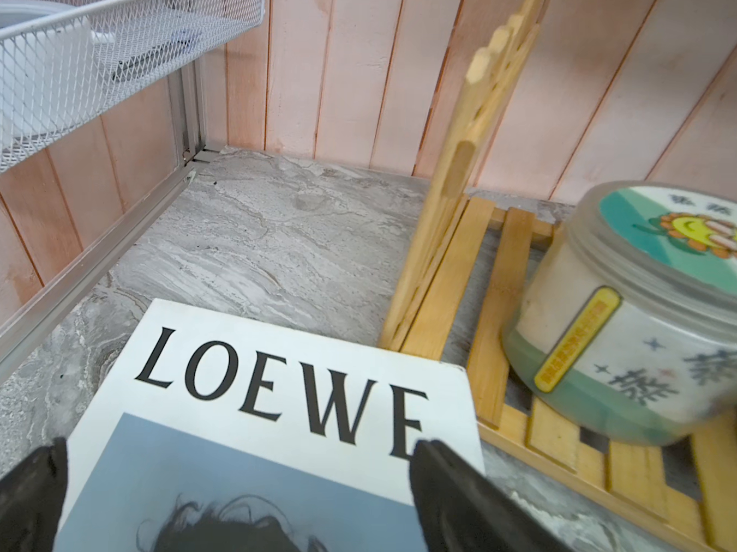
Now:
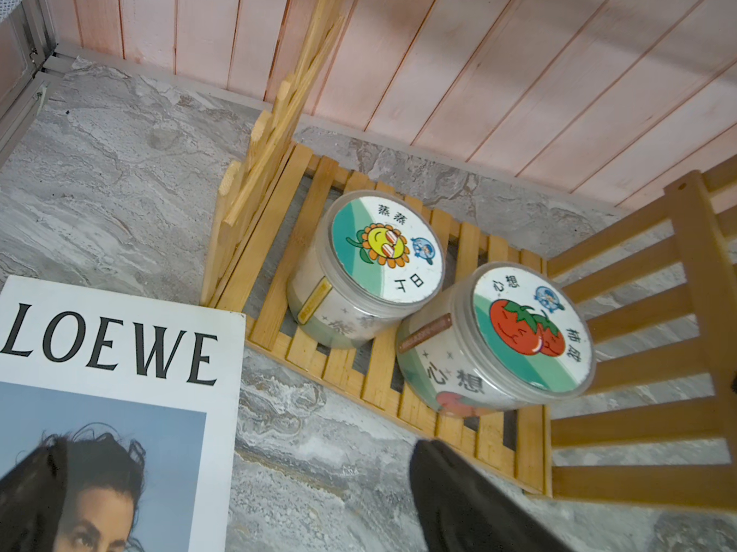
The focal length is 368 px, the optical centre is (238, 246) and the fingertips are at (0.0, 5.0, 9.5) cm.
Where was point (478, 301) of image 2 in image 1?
out of view
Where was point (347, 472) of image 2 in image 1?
out of view
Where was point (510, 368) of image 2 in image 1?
out of view
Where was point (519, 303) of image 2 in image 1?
out of view
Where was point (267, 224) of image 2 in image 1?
[451, 271]
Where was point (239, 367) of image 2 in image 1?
[475, 441]
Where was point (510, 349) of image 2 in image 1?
out of view
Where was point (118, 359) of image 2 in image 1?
[281, 407]
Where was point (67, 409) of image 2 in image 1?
[212, 468]
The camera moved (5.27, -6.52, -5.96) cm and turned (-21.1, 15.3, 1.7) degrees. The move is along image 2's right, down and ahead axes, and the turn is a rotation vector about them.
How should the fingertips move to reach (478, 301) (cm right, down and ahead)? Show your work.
In image 1: out of view, so can't triangulate
Depth ≈ 22.3 cm
Right of the camera ≈ 14.6 cm
Down from the camera ≈ 3.1 cm
From the fingertips = (right, down, depth) - fingertips = (14.6, 3.1, 22.3) - (0.0, 5.0, 9.5) = (14.6, -1.9, 12.8) cm
If I closed now, would that point be between the fingertips? no
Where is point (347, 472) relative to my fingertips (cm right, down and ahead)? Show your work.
In image 1: out of view, so can't triangulate
Depth ≈ 26.8 cm
Right of the camera ≈ 8.0 cm
Down from the camera ≈ 15.4 cm
From the fingertips = (right, down, depth) - fingertips = (8.0, 15.4, 26.8) - (0.0, 5.0, 9.5) = (8.0, 10.4, 17.3) cm
If I closed now, would that point be between the fingertips? no
